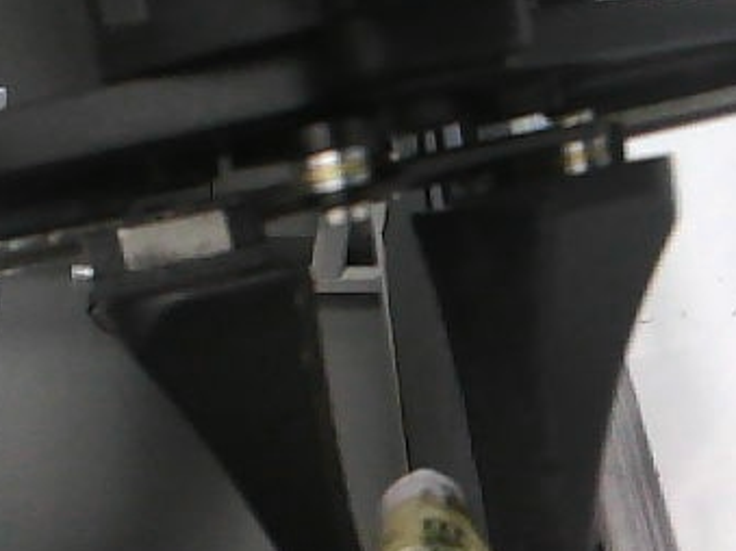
Question: What distance separates pixel x=305, y=202 from pixel x=92, y=506, in mm? Digits only.
Answer: 1153

Question: How far does pixel x=302, y=274 lie from the point of view of this shot, in mm? Digits only.
Answer: 130

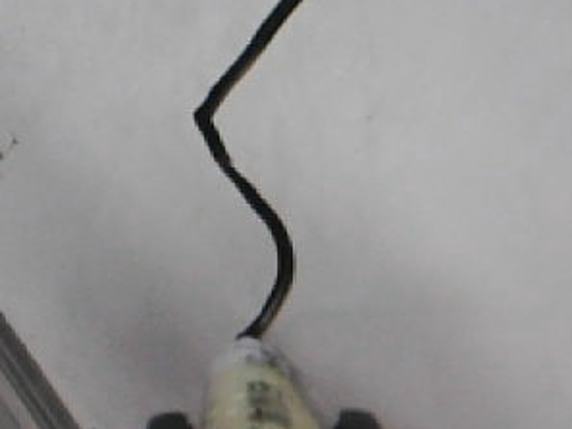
Question: What distance separates pixel x=526, y=316 from pixel x=470, y=285, in mm? Digits only.
Answer: 11

Question: How far does pixel x=565, y=308 lie from the point of view of this shot, in mm? Digits only.
Answer: 164

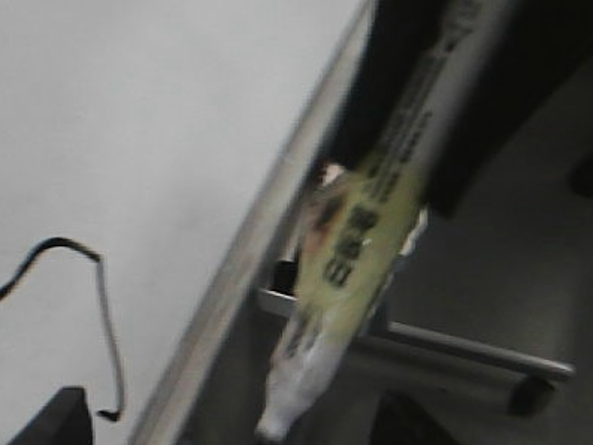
Question: What distance separates pixel x=124, y=179 from pixel x=185, y=415, in mm? Digits only.
Answer: 98

Question: How far does pixel x=577, y=58 lie from the point of view of this shot, in mm? Digits only.
Answer: 137

